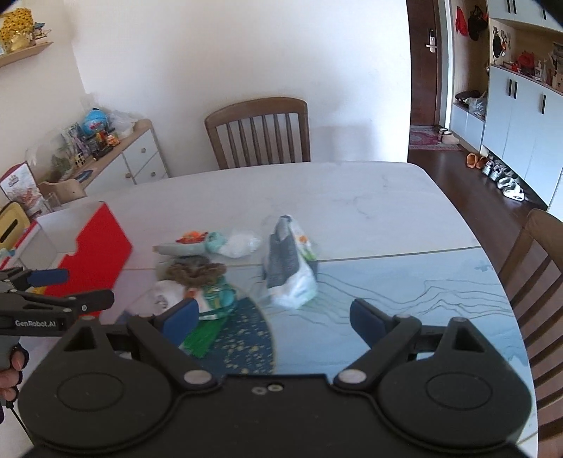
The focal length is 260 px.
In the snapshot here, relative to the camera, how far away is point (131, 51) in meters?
0.86

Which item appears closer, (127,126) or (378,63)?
(378,63)

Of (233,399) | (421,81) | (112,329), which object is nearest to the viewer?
(233,399)

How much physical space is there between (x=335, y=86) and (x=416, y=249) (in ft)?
3.23

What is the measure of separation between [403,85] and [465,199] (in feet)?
3.60

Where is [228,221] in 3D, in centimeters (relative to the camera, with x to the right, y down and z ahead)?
(-8.4, -3.4, 45.3)

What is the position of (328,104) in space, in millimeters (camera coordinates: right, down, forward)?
(238, -631, 1081)

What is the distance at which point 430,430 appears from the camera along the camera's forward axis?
3.4 centimetres

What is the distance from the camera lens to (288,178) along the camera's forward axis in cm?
52.7

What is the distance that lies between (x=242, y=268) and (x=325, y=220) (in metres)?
0.15

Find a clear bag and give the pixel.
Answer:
(289, 264)

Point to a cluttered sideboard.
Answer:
[116, 155]

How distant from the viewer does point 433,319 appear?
0.847 ft

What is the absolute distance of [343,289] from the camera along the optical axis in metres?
0.32

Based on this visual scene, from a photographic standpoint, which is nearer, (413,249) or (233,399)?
(233,399)

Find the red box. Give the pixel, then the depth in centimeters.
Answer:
(92, 254), 33.3 centimeters

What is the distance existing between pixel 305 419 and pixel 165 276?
0.32 m

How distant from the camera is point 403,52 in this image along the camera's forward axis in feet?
2.81

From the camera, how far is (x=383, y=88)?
997 mm

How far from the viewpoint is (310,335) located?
0.28 m
